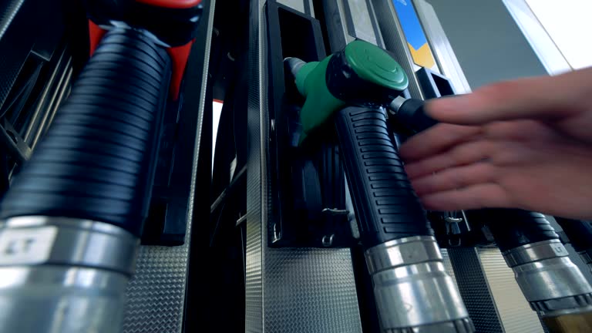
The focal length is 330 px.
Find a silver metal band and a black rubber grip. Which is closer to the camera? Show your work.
Silver metal band: pixel (402, 253), depth ≈ 23.1 cm
Black rubber grip: pixel (377, 179), depth ≈ 26.3 cm
Depths: 23.1 < 26.3
Answer: silver metal band
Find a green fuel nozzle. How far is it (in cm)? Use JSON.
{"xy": [346, 82], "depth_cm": 29.0}
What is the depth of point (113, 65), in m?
0.210
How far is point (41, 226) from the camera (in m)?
0.157
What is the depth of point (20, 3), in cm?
33.8
